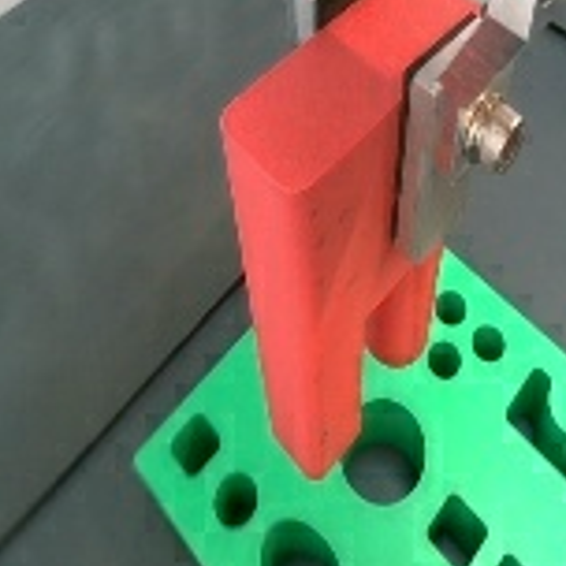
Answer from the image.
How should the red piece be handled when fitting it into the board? Keep it upright and line up its legs with matching openings before lowering it gently.
Guess how far the tall bright-red square-circle peg at (x=333, y=247) is from the lens. It's 0.128 m away.
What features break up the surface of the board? Cut-out holes of various shapes
Camera distance of the spot at (x=46, y=24)? The camera is 0.415 m from the spot at (x=46, y=24).
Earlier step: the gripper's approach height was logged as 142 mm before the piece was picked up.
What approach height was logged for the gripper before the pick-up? The logged approach height was 142 mm.
Which is farther out, the spot at (x=422, y=493) or the spot at (x=128, y=262)? It's the spot at (x=128, y=262).
Now determine: the spot at (x=169, y=191) or the spot at (x=243, y=418), which is farther from the camera? The spot at (x=169, y=191) is further away.
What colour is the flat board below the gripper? The board is green.
